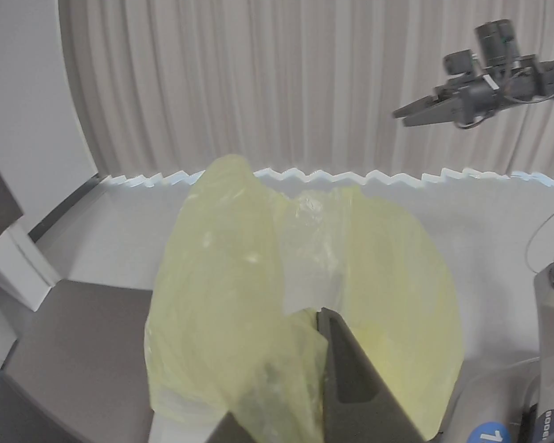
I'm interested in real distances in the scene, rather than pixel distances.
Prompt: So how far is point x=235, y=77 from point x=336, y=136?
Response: 71.6 cm

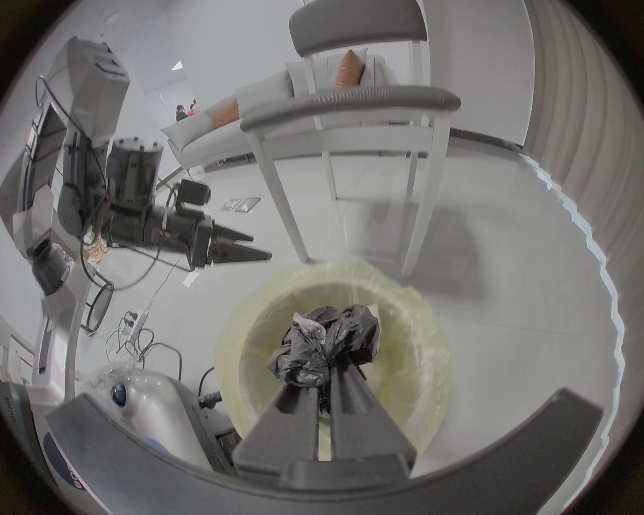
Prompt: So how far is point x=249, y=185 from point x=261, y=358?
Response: 120.5 cm

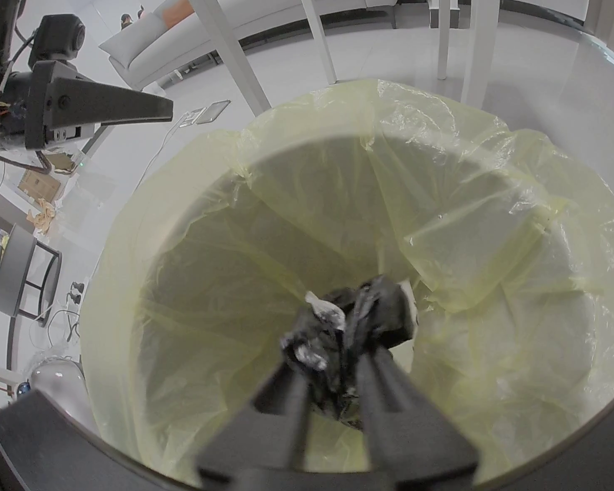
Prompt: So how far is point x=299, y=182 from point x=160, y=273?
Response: 10.0 cm

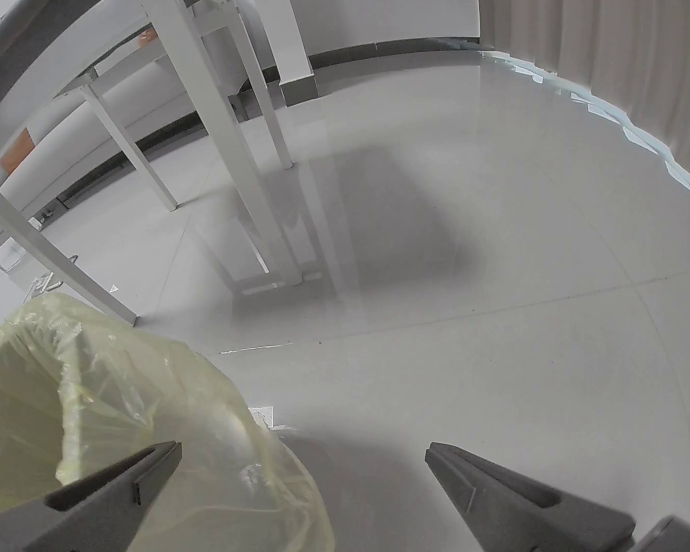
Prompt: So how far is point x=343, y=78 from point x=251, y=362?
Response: 136.7 cm

